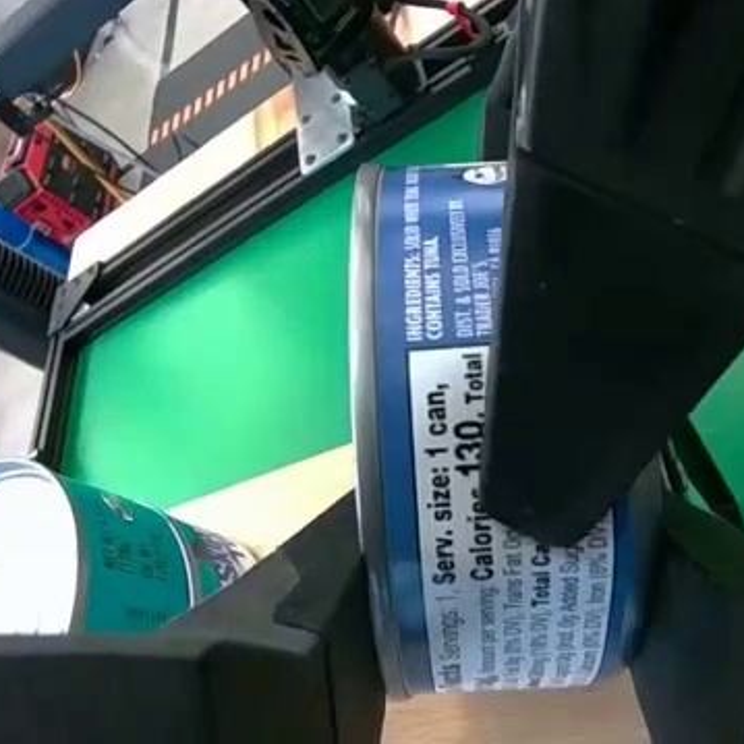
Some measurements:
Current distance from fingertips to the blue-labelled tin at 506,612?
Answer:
32 mm
